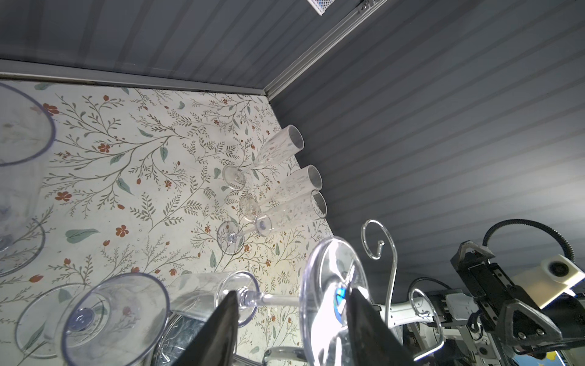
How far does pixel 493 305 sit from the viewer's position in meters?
0.35

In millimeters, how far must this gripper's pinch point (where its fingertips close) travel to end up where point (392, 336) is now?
44

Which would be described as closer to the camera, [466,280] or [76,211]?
[76,211]

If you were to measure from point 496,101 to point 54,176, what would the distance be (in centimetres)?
96.9

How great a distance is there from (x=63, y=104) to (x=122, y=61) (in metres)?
0.14

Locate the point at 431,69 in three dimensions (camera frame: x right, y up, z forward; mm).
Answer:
(420, 323, 618)

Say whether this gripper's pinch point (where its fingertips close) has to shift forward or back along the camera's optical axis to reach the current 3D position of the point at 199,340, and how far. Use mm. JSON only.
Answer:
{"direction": "back", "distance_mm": 29}

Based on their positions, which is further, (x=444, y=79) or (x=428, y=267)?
(x=428, y=267)

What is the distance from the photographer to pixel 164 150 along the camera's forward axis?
41.5cm

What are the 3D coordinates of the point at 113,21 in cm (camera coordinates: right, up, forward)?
(-28.5, 24.0, 32.5)

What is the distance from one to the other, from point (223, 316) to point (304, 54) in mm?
827

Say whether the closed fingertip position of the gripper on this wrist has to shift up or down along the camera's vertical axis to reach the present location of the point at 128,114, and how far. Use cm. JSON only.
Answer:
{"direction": "up", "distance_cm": 17.1}

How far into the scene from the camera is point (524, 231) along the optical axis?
629 millimetres

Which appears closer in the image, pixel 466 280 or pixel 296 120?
pixel 466 280

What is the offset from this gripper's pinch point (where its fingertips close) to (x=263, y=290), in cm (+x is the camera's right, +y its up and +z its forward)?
(-6.9, -18.7, 39.3)

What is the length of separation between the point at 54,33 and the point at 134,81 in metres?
0.12

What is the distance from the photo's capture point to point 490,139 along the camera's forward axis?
0.60 metres

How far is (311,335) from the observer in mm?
96

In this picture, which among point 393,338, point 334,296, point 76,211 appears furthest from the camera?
point 76,211

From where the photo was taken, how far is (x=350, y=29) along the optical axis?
67.5cm

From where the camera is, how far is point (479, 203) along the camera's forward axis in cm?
65.8

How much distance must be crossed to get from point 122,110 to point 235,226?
30.6 centimetres

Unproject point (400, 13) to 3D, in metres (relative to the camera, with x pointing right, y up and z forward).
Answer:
(0.324, 0.478, 0.617)

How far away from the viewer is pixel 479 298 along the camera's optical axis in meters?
0.36

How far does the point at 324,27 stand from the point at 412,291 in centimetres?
83.0

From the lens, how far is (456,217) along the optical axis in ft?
2.29

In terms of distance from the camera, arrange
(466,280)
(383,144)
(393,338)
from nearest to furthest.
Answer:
(393,338)
(466,280)
(383,144)
